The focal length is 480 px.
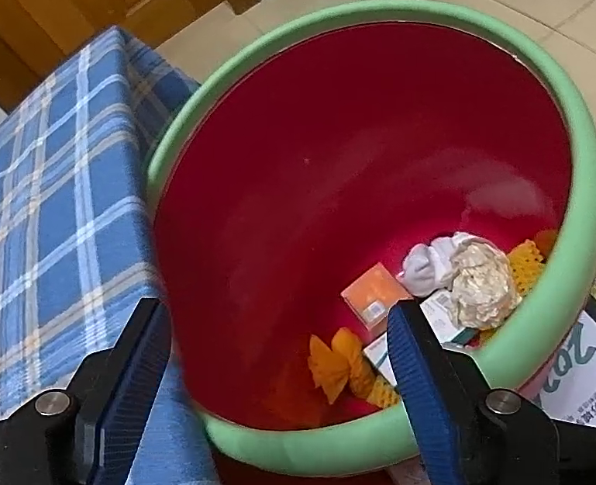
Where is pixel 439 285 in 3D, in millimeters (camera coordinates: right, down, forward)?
(115, 37, 379)

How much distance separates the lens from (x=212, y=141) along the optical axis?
0.970 ft

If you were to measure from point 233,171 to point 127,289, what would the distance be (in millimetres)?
134

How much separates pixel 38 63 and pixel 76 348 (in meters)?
1.82

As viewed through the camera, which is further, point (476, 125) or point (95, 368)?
point (476, 125)

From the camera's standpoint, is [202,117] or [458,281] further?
[458,281]

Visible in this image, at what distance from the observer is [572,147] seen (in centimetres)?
15.1

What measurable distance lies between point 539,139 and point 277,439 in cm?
19.2

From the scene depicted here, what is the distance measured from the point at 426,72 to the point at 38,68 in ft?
5.97

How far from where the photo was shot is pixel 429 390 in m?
0.09

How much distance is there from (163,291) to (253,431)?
0.250 ft

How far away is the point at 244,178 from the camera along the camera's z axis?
320 millimetres

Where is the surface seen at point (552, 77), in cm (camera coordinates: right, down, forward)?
(10.6, -6.4, 16.9)

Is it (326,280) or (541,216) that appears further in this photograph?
(326,280)

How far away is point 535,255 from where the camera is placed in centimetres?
33.6

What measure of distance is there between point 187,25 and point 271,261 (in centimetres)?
164.5

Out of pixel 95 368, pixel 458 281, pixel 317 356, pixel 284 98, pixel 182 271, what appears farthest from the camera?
pixel 317 356

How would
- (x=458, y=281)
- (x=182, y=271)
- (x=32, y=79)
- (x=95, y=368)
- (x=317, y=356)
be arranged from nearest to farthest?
(x=95, y=368) → (x=182, y=271) → (x=458, y=281) → (x=317, y=356) → (x=32, y=79)

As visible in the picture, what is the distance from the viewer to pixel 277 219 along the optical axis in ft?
1.16

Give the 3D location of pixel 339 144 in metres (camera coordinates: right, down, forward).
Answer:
(0.029, -0.068, 0.329)

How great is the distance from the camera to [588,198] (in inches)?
5.40

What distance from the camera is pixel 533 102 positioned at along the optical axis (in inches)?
7.93

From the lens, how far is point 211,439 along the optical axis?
0.542 feet
